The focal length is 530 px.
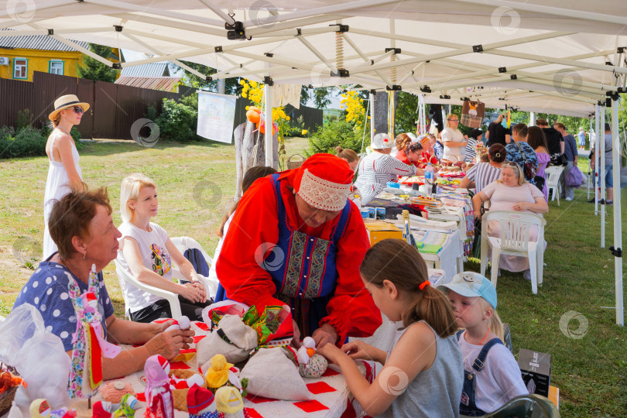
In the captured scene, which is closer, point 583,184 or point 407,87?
point 407,87

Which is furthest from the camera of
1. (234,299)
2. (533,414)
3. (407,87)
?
(407,87)

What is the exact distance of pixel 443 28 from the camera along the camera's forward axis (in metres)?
5.79

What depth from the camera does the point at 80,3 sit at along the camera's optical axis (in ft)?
10.00

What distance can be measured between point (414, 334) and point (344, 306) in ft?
1.43

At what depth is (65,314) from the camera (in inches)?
74.1

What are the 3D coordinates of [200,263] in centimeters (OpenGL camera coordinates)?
(-98, -47, -461)

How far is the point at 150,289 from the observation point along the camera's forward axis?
3533 millimetres

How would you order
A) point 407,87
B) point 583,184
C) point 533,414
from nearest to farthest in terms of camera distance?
1. point 533,414
2. point 407,87
3. point 583,184

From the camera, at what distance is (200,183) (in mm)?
14914

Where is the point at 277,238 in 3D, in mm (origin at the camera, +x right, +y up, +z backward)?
(-153, -127, -2277)

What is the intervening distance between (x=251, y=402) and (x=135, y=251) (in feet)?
6.83

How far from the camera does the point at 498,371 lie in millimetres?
2426

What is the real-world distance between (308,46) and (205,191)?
9756 mm

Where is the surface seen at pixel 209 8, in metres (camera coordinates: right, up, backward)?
(-0.60, 1.15, -3.07)

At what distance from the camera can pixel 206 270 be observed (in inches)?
183

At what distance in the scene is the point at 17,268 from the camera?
250 inches

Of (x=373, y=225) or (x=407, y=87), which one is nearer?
(x=373, y=225)

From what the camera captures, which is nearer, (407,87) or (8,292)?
(8,292)

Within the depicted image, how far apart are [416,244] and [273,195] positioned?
2.50 m

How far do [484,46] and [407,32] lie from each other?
2050 mm

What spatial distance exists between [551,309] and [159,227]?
417 cm

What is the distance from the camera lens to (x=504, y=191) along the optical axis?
662cm
